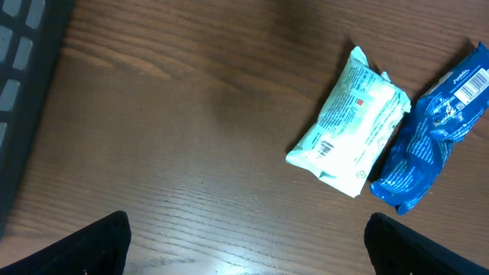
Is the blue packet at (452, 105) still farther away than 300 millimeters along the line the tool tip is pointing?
no

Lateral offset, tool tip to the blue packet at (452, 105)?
Looks like 20.5 centimeters right.

